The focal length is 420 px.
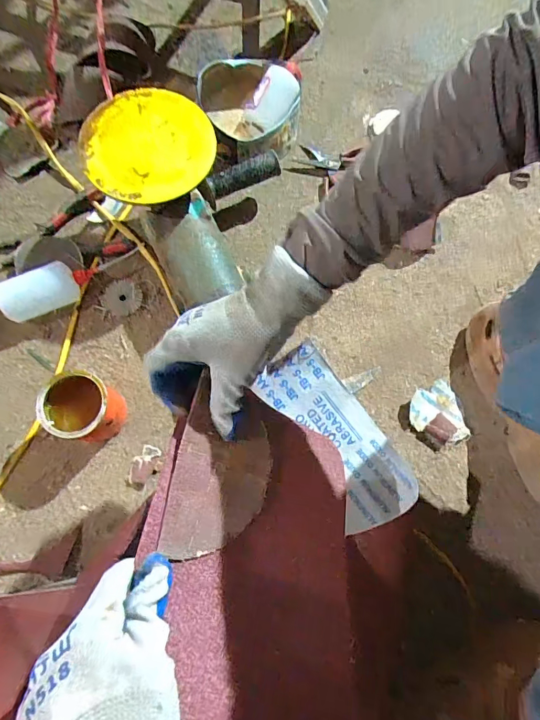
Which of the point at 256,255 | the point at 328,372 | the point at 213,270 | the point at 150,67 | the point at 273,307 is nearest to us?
the point at 273,307

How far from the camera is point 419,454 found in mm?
524

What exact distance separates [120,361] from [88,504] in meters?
0.18

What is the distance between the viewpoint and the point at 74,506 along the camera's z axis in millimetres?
491

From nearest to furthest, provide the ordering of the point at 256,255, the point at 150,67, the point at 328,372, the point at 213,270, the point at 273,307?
1. the point at 273,307
2. the point at 328,372
3. the point at 213,270
4. the point at 256,255
5. the point at 150,67

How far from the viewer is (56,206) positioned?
23.44 inches

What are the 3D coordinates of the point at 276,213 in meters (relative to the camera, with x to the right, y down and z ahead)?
(0.009, -0.211, 0.607)

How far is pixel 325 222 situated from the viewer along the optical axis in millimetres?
280

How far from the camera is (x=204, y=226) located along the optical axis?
50.7 centimetres

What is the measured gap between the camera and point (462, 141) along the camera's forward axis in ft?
0.82

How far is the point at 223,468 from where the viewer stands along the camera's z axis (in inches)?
13.35

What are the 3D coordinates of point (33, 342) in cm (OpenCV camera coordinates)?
(-30.4, -2.2, 54.3)

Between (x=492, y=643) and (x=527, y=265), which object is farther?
(x=527, y=265)

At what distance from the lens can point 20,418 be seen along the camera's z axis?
52.0cm

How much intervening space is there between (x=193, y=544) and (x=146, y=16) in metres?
0.84

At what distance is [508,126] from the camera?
0.793ft

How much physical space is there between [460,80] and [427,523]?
44.9 centimetres

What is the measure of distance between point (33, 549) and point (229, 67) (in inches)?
26.76

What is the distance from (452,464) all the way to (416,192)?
0.38 metres

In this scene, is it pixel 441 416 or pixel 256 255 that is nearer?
pixel 441 416

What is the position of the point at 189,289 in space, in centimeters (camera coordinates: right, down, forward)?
(-9.2, -8.1, 48.4)

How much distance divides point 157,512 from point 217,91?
0.62 m

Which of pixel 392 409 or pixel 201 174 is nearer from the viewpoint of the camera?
pixel 201 174
